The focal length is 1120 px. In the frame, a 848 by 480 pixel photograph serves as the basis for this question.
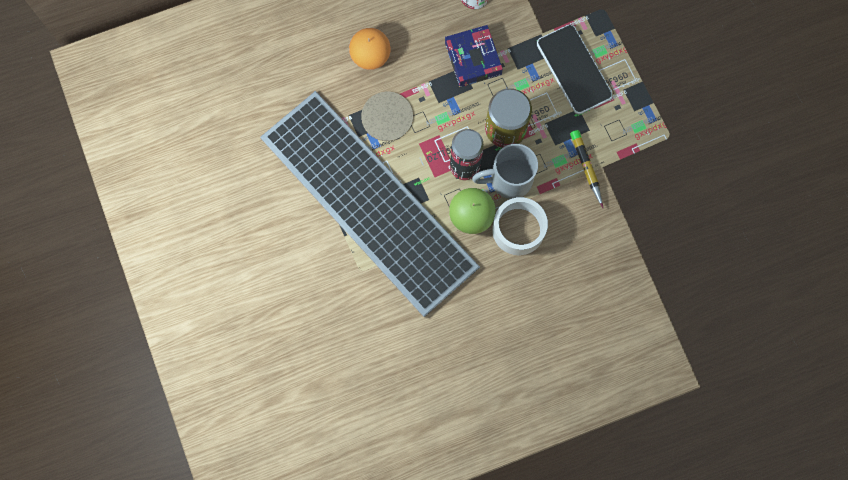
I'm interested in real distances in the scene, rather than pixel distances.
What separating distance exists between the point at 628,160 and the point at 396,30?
967 mm

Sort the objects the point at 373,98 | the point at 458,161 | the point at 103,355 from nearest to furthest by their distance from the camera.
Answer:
the point at 458,161, the point at 373,98, the point at 103,355

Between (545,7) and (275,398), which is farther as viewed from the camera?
(545,7)

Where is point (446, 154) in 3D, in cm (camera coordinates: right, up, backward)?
(4.0, 15.2, -198.4)

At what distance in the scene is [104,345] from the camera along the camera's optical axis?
8.835 feet

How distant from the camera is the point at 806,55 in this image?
286.5 cm

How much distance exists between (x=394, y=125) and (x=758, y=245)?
1182 mm

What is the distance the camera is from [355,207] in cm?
194.4

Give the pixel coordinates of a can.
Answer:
(466,154)

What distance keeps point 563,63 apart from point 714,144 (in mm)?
933

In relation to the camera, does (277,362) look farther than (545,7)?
No

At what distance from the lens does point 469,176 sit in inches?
76.68

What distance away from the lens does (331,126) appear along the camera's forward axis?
1977 millimetres

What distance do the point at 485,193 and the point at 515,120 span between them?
0.134 meters

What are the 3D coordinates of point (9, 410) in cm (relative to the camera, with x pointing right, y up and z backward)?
(-98.7, -40.6, -265.7)

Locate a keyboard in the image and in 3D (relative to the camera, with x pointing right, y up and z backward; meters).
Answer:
[370, 203], at (-0.093, 0.064, -1.949)

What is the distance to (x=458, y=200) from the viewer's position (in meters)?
1.897

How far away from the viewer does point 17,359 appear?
2.685m

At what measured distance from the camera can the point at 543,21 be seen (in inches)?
113.57
